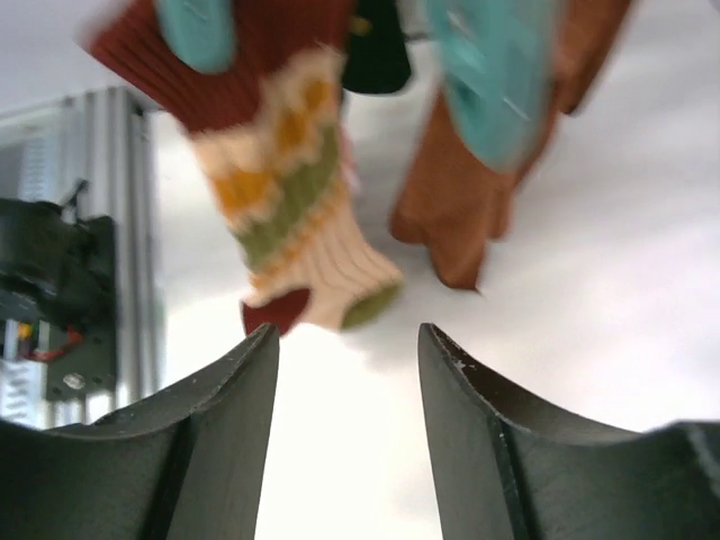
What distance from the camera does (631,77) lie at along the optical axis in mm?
504

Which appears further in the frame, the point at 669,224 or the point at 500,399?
the point at 669,224

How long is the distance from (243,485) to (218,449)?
0.92 inches

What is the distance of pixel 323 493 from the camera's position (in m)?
0.369

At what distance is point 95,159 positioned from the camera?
1.757 ft

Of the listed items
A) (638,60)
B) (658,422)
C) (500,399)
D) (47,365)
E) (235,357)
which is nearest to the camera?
(500,399)

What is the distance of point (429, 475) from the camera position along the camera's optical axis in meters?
0.366

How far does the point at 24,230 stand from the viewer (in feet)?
1.122

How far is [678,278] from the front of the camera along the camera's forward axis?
1.336 ft

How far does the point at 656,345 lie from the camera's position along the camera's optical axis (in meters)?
0.386

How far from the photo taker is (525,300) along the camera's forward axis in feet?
1.359

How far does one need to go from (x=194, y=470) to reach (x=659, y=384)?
42.0 cm

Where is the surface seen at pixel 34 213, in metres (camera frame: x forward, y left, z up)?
(0.353, 0.264, 0.049)

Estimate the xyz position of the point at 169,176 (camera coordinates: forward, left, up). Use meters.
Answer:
(0.516, 0.224, 0.115)

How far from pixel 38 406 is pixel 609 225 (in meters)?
0.586

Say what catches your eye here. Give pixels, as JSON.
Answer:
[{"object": "striped sock", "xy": [295, 208]}]

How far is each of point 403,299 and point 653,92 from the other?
37.5 cm

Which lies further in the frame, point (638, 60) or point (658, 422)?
point (638, 60)
